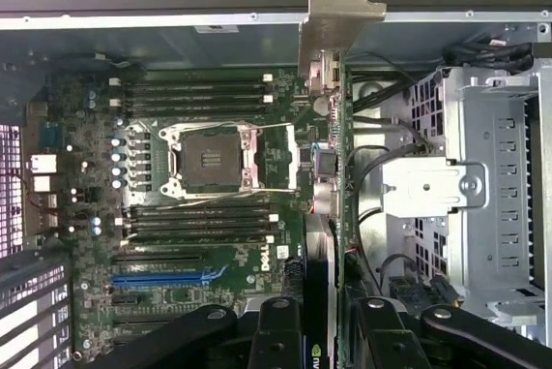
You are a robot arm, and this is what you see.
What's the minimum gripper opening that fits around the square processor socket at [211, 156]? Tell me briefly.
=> Close to 6.0 cm.
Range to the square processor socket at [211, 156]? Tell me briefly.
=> That's 37.9 cm.
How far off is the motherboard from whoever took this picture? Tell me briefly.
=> 37.8 cm.
